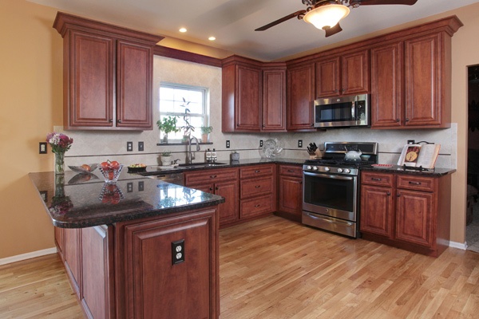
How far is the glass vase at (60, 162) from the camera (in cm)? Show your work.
Opposite edges: (59, 152), (59, 174)
True size ≈ 21.8 cm
Size in the image = 174 − 152 = 22 px
Focal length ≈ 290 px
Depth = focal length × true size / size in the image = 290 × 21.8 / 22 = 287.4 cm
